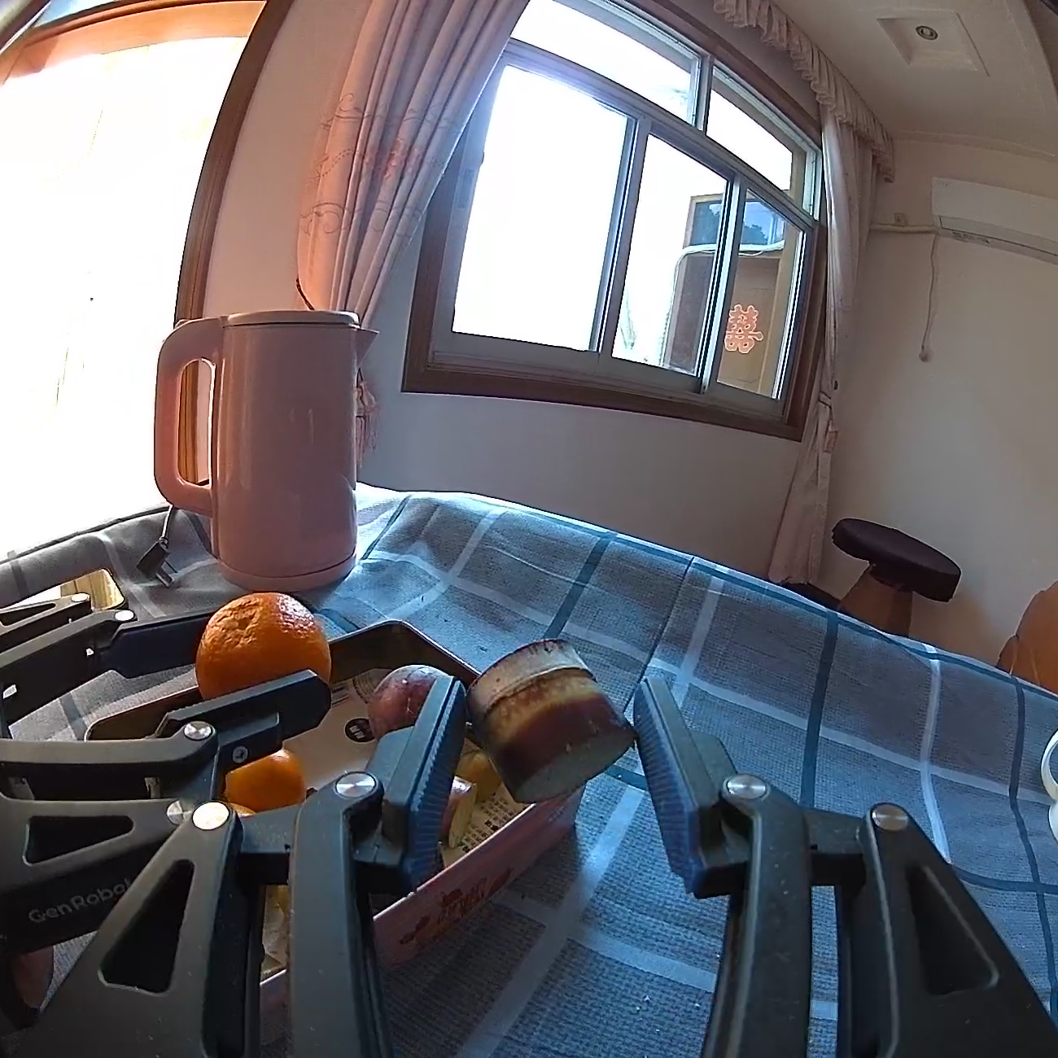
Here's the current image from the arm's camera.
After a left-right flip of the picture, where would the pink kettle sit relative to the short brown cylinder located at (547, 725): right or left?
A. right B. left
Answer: A
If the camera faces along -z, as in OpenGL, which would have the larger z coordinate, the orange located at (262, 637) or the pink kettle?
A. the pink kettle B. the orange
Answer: B
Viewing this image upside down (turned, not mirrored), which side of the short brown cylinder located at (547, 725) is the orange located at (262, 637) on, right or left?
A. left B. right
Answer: B
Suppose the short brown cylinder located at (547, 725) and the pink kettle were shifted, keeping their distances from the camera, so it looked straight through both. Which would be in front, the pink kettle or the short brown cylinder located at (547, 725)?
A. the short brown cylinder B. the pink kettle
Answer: A
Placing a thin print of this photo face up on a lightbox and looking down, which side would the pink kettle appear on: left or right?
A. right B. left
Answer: B
